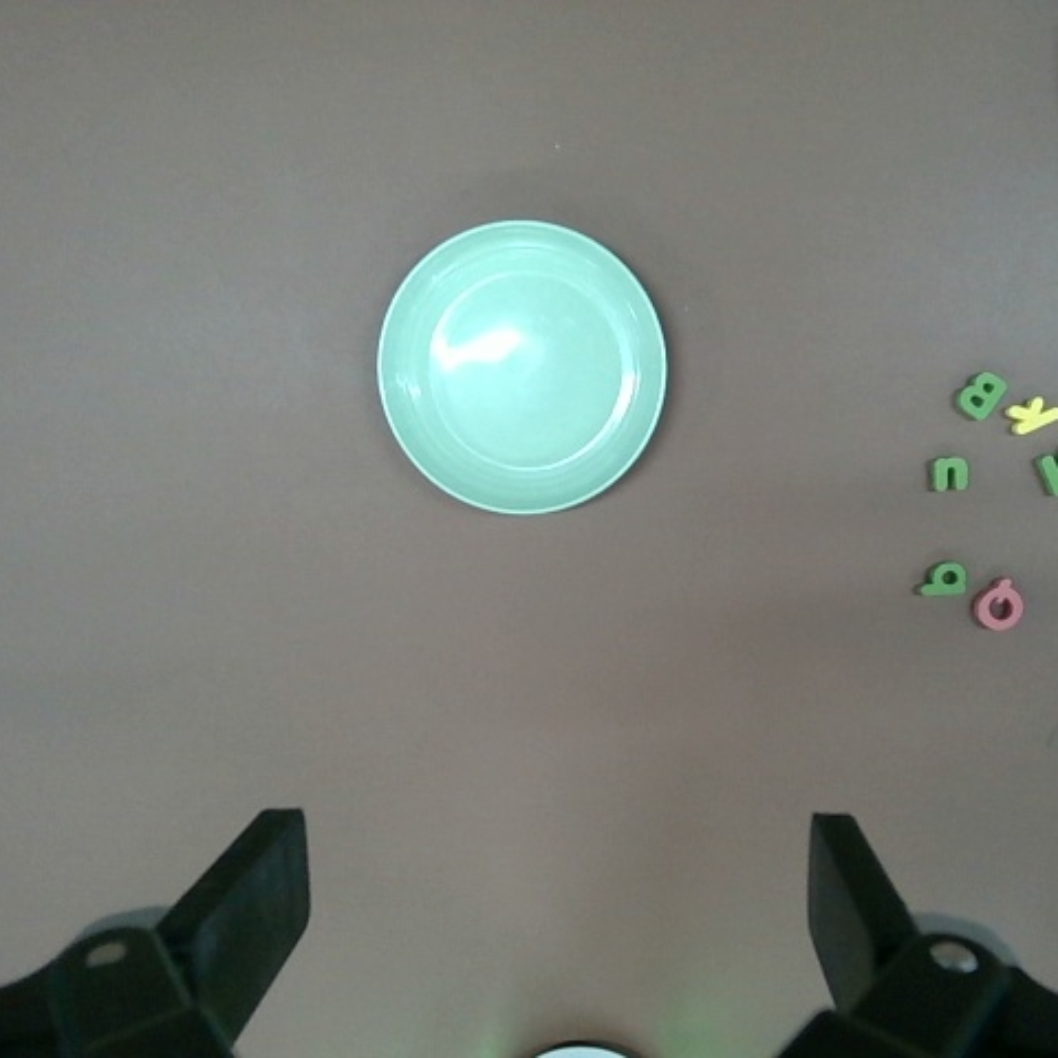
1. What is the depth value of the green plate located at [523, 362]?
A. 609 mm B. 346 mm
A. 609 mm
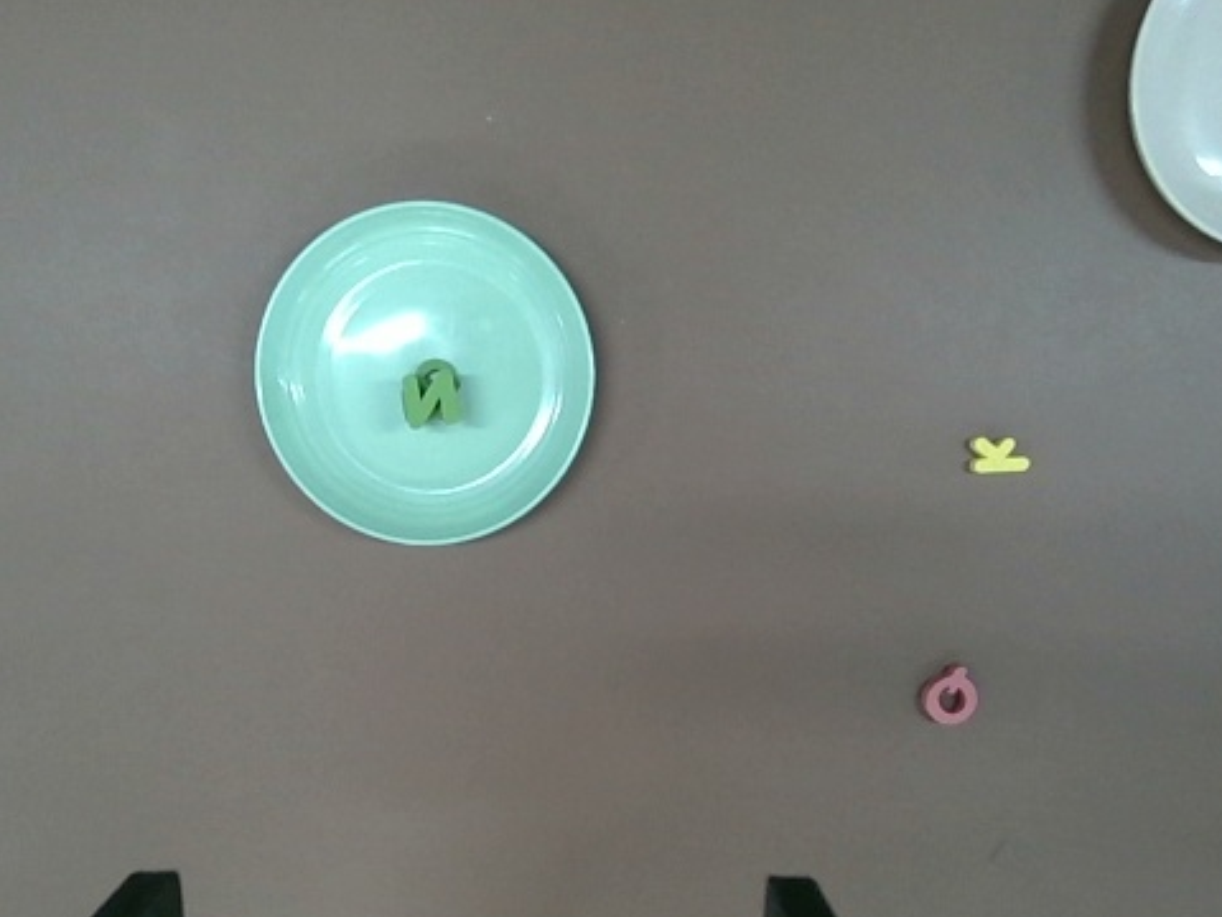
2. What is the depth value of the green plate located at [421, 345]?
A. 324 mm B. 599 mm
B. 599 mm
